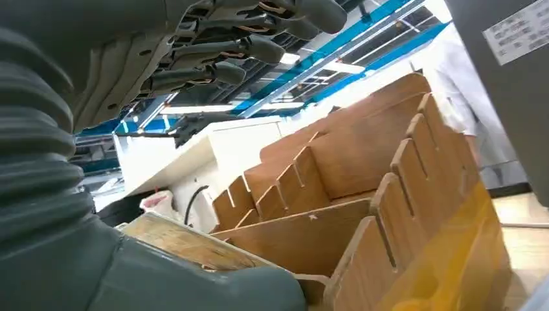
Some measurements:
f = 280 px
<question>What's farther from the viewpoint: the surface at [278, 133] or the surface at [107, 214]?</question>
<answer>surface at [107, 214]</answer>
